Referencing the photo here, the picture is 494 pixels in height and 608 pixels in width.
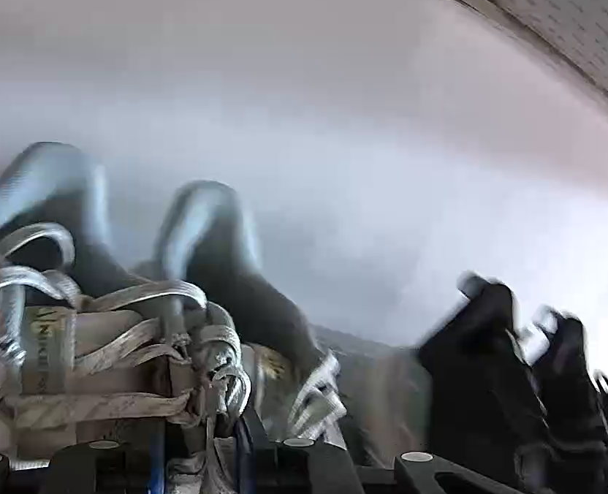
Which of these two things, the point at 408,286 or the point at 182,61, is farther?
the point at 408,286

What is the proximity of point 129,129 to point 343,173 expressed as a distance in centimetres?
13.5

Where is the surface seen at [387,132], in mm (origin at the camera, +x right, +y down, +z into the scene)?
(55, -73, 337)

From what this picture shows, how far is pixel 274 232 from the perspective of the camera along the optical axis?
345mm

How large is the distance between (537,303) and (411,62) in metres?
0.234

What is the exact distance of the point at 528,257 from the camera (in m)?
0.408

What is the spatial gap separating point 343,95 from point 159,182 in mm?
124

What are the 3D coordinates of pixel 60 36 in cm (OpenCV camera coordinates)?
(-13.0, -12.1, 26.1)

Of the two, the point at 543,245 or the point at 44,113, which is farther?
the point at 543,245

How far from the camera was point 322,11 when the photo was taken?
0.295 metres

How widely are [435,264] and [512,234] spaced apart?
0.069 m

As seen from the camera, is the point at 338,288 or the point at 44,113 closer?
the point at 44,113

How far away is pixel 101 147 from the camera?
0.294 m

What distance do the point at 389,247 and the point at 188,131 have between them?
0.519 ft

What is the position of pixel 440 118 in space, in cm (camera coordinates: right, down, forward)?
(9.2, -8.5, 34.1)

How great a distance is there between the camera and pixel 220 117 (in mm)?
306

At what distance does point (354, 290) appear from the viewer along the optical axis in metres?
0.379

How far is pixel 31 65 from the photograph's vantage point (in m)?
0.263

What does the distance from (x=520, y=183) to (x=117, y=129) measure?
0.283 metres

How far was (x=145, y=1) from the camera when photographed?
10.52 inches

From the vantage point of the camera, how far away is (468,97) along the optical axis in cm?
34.0
